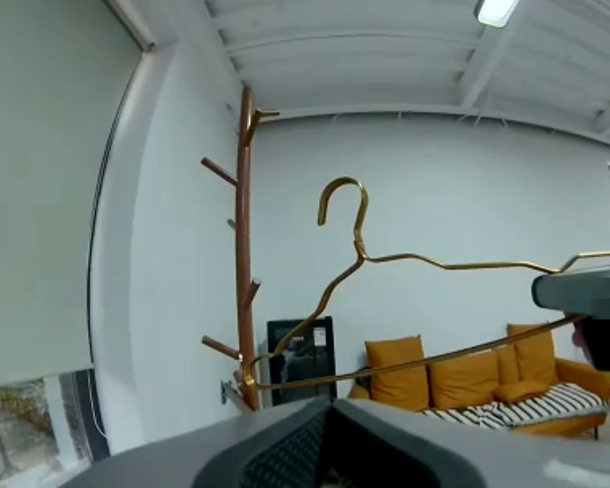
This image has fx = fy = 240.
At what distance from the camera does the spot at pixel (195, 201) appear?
roughly 134.3 centimetres

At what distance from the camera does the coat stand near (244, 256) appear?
roughly 52.8 centimetres

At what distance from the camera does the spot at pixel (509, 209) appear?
roughly 166.2 centimetres

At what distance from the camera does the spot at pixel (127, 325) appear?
roughly 76.3 centimetres

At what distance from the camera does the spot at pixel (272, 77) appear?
roughly 187.1 centimetres

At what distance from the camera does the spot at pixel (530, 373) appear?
roughly 115.9 centimetres

